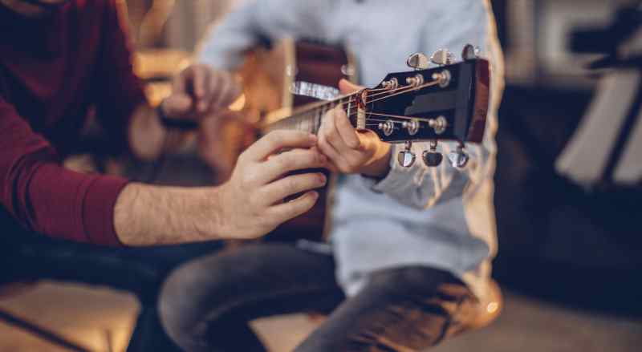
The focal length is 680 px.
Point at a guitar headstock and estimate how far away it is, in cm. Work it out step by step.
Position in the image: (428, 104)
Opposite edges: (355, 125), (488, 86)
Size in the image = √((488 - 355)² + (125 - 86)²) = 139 px
Physical size ≈ 12.7 cm
Depth = focal length · physical size / size in the image = 680 · 12.7 / 139 = 62.1 cm
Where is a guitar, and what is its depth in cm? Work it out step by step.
Position in the image: (367, 107)
Opposite edges: (240, 103), (485, 105)
Size in the image = √((485 - 240)² + (105 - 103)²) = 245 px
Physical size ≈ 24.4 cm
Depth = focal length · physical size / size in the image = 680 · 24.4 / 245 = 67.7 cm
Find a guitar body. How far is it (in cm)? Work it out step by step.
Position in the image: (281, 105)
Opposite edges: (287, 39), (298, 236)
Size in the image = √((298 - 287)² + (236 - 39)²) = 197 px
Physical size ≈ 31.9 cm
Depth = focal length · physical size / size in the image = 680 · 31.9 / 197 = 110.1 cm
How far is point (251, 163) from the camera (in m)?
0.640
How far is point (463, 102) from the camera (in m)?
0.596
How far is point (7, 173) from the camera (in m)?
0.717
